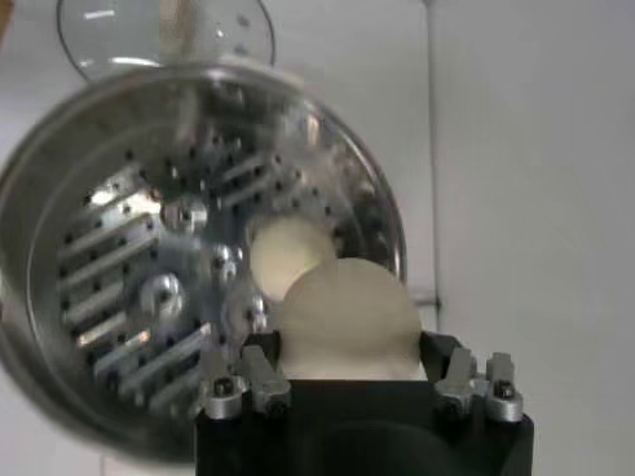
How far off is point (538, 227) from whoever took this picture?
Answer: 43.4 centimeters
closer one? point (135, 172) / point (154, 53)
Answer: point (135, 172)
Estimate how far from the lens point (627, 22) is.
Answer: 37.0 centimeters
